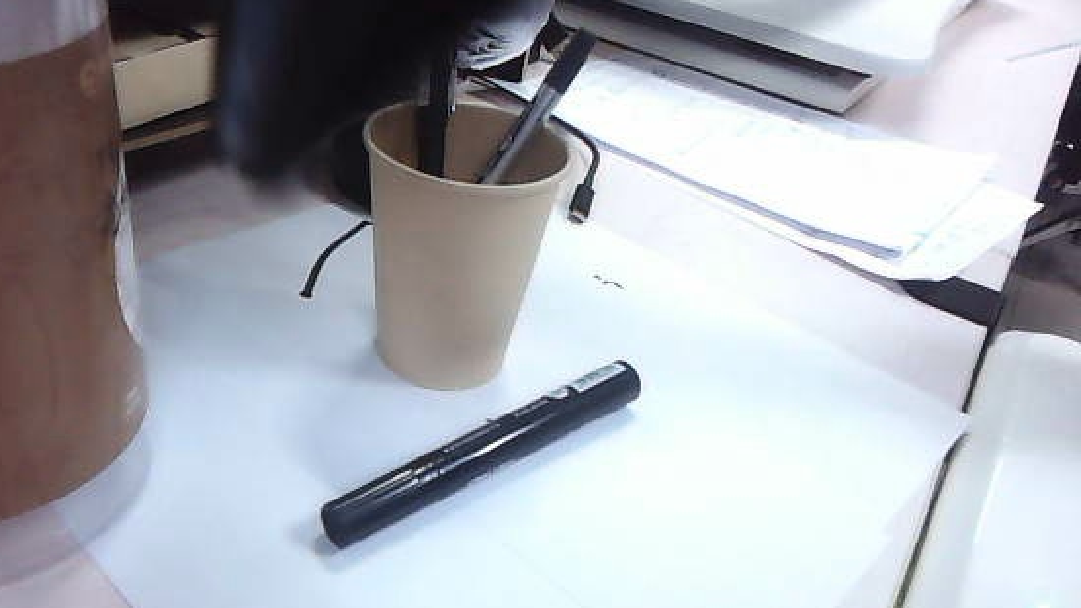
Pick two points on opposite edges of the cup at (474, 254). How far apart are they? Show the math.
Real size ≈ 10.6 cm
Edges: (466, 105), (481, 384)
Size in pixels = √((481 − 466)² + (384 − 105)²) = 279 px
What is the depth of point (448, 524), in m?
0.29
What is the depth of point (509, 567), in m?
0.28
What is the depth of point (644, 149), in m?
0.58
